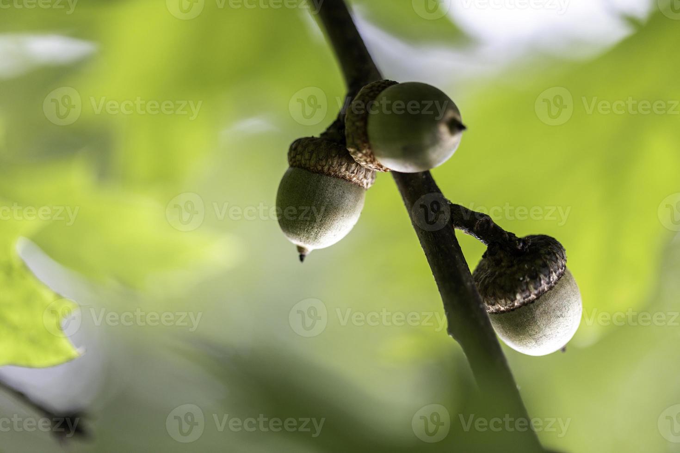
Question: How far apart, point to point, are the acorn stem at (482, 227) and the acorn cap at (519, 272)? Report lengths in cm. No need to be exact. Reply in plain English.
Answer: The distance is about 1 centimetre.

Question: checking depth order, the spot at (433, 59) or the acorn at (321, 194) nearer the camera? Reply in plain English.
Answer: The acorn at (321, 194) is the nearer one.

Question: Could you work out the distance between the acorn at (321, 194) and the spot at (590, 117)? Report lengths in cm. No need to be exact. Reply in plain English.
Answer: Close to 8 centimetres.

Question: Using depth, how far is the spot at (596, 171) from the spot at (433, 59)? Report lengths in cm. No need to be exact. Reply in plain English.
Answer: Around 4 centimetres.

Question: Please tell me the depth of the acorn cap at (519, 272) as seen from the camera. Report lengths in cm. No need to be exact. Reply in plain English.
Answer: About 12 centimetres.

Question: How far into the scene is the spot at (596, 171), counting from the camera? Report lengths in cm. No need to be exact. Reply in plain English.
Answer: Looks like 16 centimetres.

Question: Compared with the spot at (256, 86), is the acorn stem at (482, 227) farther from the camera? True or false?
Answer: False

